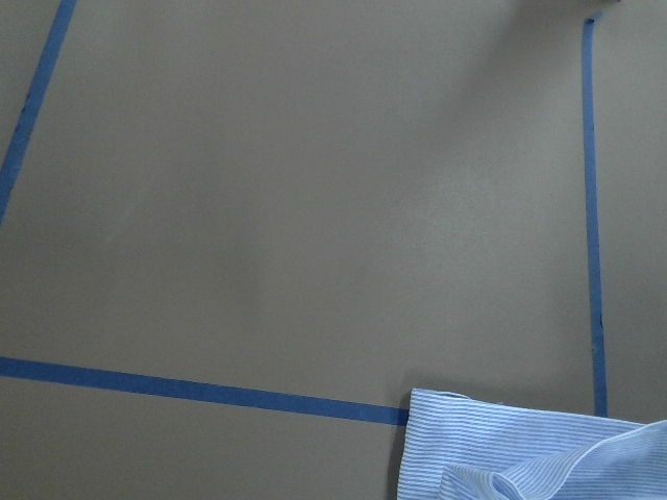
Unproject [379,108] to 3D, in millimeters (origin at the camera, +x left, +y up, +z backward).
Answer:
(-33, 104, -350)

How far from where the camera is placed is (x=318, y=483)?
27.7 cm

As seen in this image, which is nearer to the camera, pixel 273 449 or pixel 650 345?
pixel 273 449

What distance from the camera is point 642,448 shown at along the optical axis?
1.032ft

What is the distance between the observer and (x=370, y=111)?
34.7cm

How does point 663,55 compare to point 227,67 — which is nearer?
point 227,67

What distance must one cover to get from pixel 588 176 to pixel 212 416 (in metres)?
0.319

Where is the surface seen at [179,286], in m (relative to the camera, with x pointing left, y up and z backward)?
(0.092, -0.020, -0.289)

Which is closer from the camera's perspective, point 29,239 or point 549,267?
point 29,239

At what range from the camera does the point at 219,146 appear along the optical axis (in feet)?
1.040

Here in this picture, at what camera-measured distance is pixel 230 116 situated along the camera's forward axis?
32.4cm

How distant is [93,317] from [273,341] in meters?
0.103

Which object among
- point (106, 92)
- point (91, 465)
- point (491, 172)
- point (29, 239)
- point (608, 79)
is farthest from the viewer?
point (608, 79)

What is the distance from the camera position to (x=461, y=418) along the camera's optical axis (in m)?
0.295

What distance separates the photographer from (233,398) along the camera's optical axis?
0.279 meters

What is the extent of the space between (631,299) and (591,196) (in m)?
0.081

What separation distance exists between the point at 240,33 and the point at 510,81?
209 millimetres

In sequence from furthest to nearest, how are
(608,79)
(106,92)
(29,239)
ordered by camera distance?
(608,79) → (106,92) → (29,239)

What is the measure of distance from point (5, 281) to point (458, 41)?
35.3 centimetres

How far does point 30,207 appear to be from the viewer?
11.14 inches

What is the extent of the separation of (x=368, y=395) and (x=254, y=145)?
177 mm

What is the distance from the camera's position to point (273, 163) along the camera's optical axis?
32.2 centimetres

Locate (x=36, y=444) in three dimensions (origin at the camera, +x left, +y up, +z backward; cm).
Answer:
(15.6, -10.1, -25.4)
